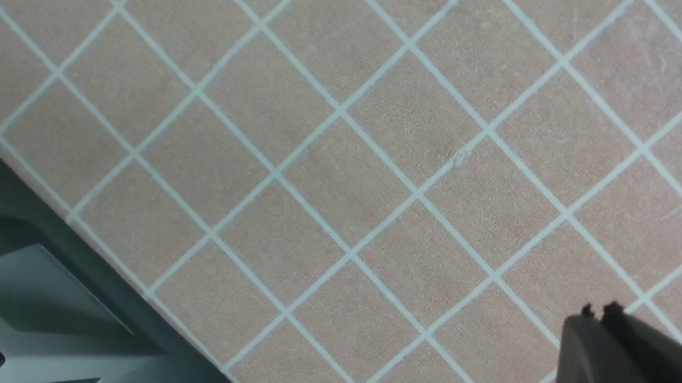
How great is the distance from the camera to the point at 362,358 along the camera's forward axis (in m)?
0.262

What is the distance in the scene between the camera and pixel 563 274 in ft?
0.820

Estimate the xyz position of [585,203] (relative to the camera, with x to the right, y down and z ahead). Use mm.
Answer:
(102, 5, 247)

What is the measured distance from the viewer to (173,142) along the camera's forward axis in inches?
10.49

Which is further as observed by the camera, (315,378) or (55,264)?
(55,264)

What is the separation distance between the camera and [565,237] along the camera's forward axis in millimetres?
249

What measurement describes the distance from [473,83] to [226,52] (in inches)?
4.15

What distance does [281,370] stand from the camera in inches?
10.49

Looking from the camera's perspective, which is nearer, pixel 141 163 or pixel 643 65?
pixel 643 65

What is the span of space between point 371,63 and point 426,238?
3.08 inches

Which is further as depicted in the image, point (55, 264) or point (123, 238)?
point (55, 264)

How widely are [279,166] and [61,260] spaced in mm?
326

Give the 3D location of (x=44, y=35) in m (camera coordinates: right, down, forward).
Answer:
(-0.129, -0.068, 0.271)

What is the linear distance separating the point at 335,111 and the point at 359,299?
83mm

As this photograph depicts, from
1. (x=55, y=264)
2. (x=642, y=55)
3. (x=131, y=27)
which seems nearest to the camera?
(x=642, y=55)

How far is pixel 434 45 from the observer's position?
251 mm

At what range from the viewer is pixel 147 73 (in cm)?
26.6

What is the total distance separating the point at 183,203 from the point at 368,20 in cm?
11.3

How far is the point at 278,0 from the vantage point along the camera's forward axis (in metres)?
0.258

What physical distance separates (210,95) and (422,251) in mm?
114

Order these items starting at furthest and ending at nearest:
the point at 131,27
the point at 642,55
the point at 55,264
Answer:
the point at 55,264 > the point at 131,27 > the point at 642,55

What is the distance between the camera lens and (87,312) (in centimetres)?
45.7

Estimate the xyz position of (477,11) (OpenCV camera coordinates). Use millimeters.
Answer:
(56, -74, 248)
